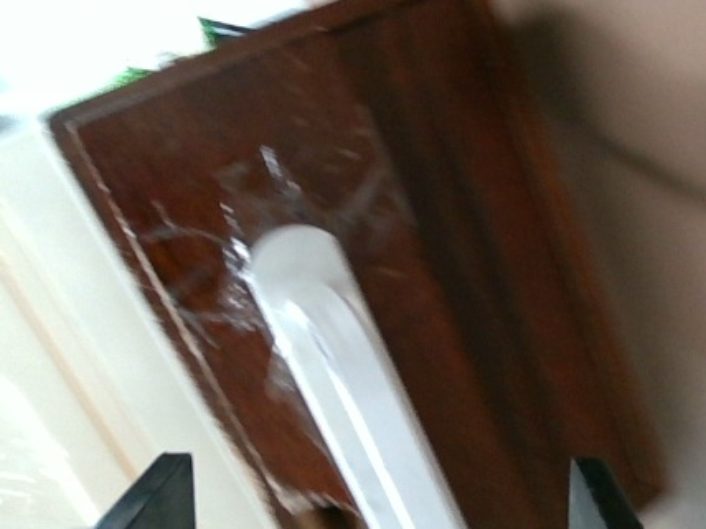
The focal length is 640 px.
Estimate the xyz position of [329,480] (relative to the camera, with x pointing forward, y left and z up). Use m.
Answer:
(0.330, 0.011, -0.108)

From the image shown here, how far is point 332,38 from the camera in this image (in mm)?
298

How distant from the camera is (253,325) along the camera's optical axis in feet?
0.993

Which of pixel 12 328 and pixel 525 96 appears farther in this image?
pixel 525 96

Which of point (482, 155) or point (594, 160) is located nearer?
point (594, 160)

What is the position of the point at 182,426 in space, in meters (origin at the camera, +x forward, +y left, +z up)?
(0.319, 0.080, -0.076)

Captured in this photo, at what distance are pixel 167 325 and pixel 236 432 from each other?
63 millimetres

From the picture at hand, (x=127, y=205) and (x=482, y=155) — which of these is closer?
(x=127, y=205)

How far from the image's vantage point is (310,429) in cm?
32.1

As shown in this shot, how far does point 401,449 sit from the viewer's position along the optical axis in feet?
0.938

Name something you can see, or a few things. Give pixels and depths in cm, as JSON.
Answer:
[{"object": "long white bar handle", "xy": [335, 351], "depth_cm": 27.4}]

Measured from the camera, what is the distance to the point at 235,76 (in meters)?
0.286

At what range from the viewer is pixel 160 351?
0.308 m

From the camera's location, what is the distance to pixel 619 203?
0.299m

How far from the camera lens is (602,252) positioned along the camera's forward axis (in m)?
0.336

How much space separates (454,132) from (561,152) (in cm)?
5.8

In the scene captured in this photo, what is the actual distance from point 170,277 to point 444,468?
0.180 meters

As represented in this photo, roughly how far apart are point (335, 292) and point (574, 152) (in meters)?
0.143
